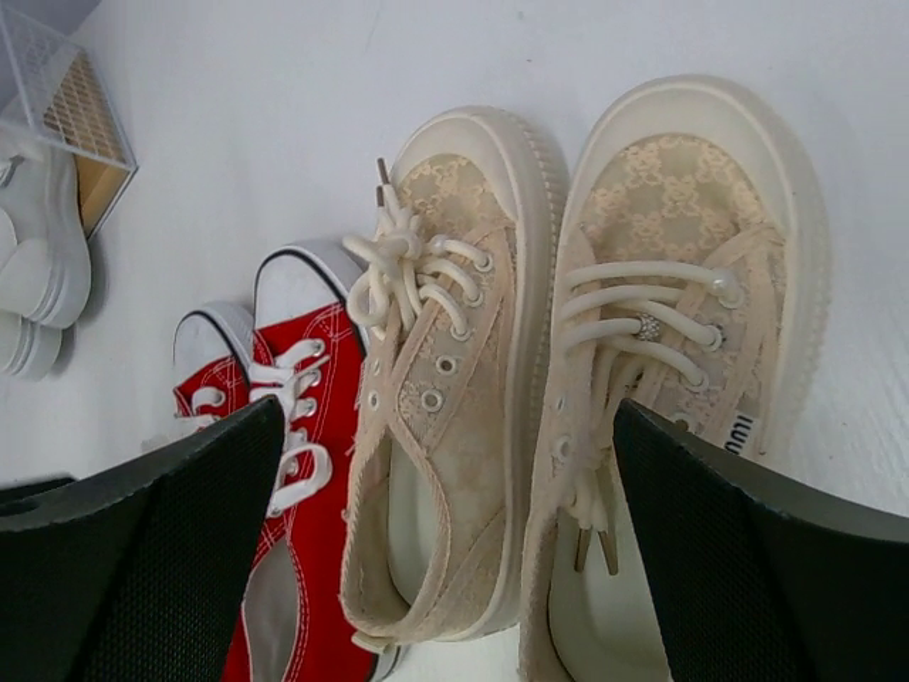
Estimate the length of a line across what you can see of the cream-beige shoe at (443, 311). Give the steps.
Real size ~ 22.2 cm
Edge pixels: (410, 641), (465, 108)
Apparent size = sqrt((465 - 410)**2 + (641 - 108)**2) = 536 px
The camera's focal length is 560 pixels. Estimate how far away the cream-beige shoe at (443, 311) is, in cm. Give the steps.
Distance = focal length * real size / apparent size = 560 * 22.2 / 536 = 23.2 cm
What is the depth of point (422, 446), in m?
0.206
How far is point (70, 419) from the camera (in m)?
0.526
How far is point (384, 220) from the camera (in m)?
0.240
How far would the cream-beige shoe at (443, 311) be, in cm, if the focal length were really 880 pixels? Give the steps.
Distance = focal length * real size / apparent size = 880 * 22.2 / 536 = 36.4 cm
